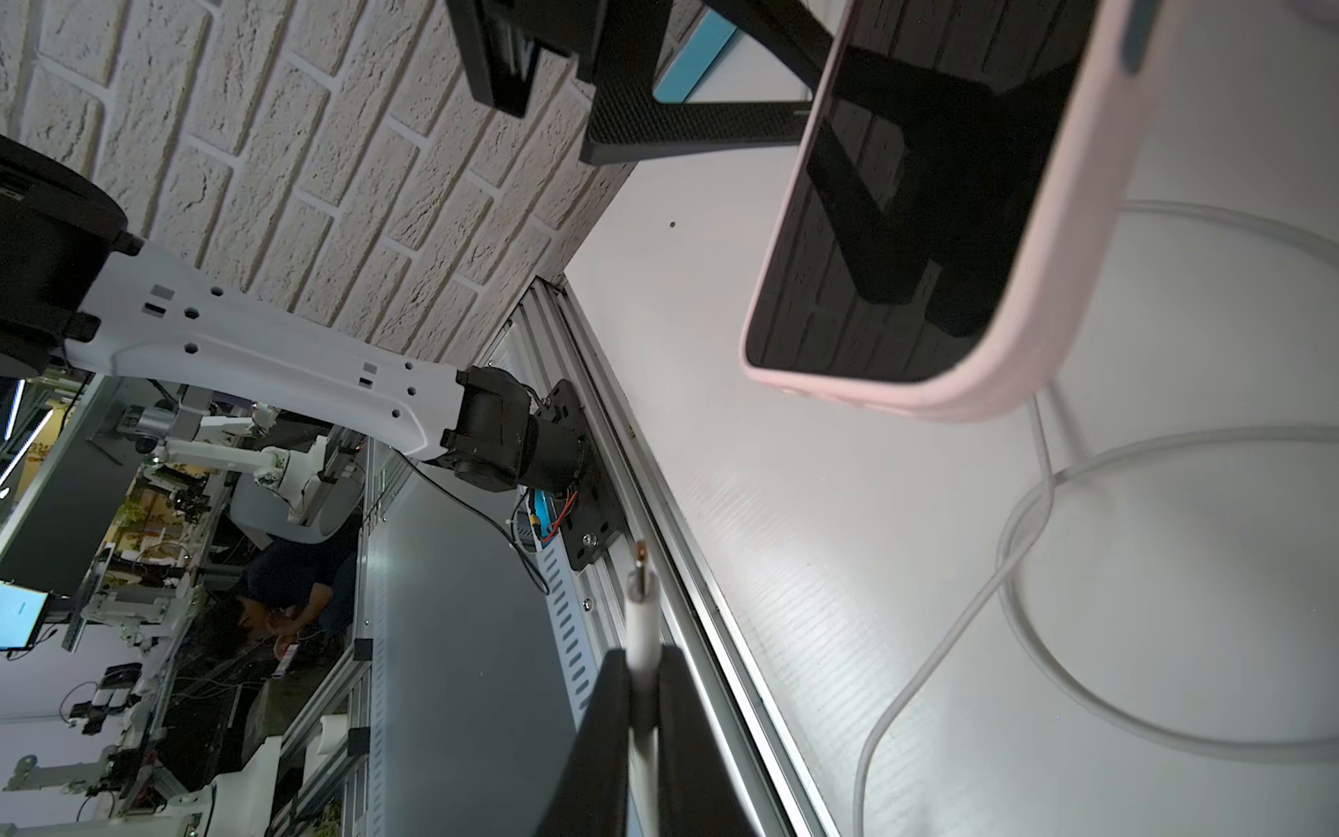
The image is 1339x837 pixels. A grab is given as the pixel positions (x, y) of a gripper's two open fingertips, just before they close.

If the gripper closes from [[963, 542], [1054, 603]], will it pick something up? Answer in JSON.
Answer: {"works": true}

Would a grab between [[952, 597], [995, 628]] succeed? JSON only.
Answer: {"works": true}

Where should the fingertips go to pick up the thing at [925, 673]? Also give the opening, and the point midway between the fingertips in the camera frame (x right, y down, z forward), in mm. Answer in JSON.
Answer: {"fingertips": [[947, 573], [1016, 633]], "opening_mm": 34, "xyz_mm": [160, 86, 227]}

